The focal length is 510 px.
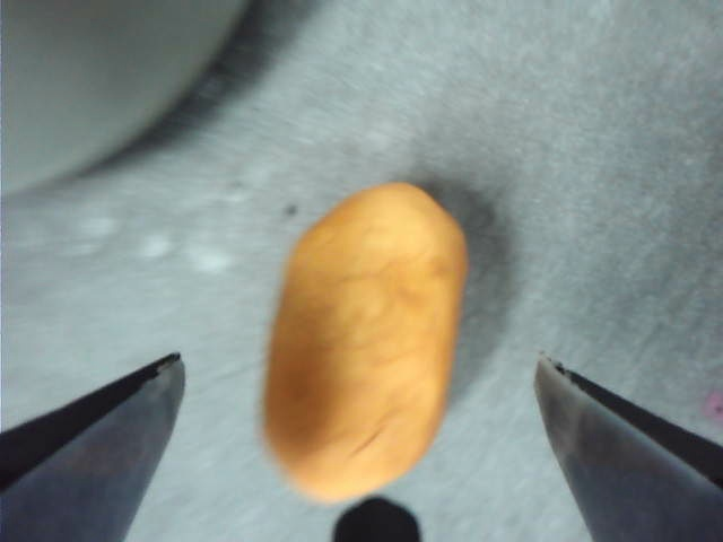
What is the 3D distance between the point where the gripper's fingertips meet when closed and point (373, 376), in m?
0.008

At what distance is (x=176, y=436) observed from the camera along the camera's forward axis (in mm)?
192

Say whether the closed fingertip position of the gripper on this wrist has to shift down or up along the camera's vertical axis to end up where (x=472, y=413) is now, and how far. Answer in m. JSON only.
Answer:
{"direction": "down", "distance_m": 0.020}

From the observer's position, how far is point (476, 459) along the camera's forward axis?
0.576 feet

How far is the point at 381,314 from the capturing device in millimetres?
133

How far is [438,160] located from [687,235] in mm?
86

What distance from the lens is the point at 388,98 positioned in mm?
189

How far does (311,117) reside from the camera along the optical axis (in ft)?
0.632

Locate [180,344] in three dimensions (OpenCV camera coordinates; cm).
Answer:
(-7.2, 2.9, 19.5)

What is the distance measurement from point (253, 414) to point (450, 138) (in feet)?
0.408

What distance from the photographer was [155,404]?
110mm

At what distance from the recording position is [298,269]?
0.487ft

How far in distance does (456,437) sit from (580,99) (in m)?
0.125

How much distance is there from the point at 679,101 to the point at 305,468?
0.168 m

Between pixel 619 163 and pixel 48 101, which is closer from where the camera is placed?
pixel 48 101

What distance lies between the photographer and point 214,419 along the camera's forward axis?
0.191 m

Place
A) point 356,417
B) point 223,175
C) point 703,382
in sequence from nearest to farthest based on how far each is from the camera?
1. point 356,417
2. point 703,382
3. point 223,175

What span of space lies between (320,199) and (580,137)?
9.4cm

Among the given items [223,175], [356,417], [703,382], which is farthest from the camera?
[223,175]

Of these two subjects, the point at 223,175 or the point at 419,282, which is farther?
the point at 223,175

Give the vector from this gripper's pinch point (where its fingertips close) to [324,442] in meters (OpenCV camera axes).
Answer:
(-0.013, 0.014, 0.007)

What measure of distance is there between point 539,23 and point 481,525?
0.579ft

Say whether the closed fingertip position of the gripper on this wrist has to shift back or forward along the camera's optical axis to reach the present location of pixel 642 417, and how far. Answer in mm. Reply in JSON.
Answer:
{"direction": "back", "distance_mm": 22}

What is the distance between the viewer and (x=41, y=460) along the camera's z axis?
3.10 inches

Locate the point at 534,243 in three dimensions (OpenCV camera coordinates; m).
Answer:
(0.057, -0.009, 0.177)

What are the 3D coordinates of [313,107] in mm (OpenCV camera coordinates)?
(-22, -61, 193)

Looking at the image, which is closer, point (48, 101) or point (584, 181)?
point (48, 101)
